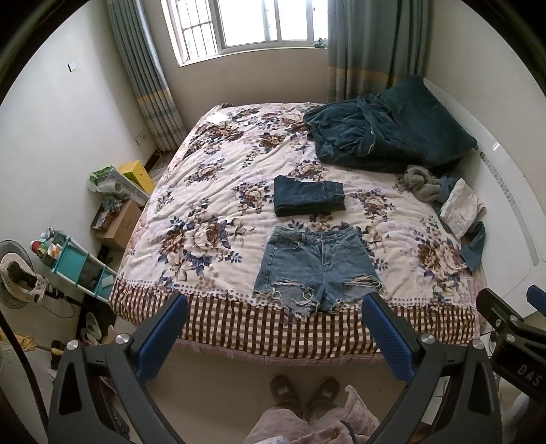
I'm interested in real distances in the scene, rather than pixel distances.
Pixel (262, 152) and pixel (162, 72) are 1.67m apart.
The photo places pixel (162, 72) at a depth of 1.49m.
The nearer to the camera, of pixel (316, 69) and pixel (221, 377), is pixel (221, 377).
